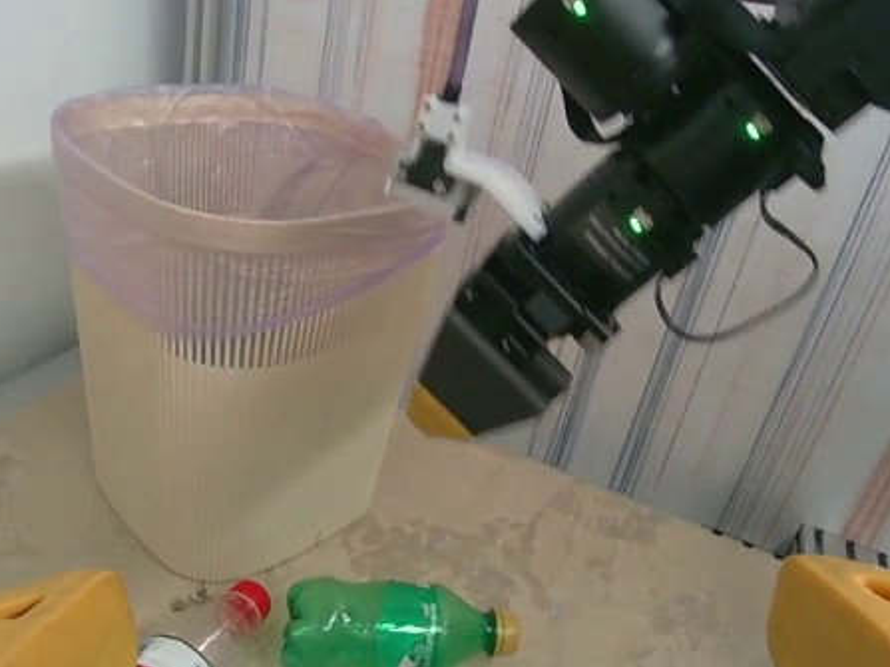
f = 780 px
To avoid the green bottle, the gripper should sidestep right.
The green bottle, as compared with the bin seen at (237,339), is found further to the right in the image.
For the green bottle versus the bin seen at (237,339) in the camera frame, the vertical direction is down.
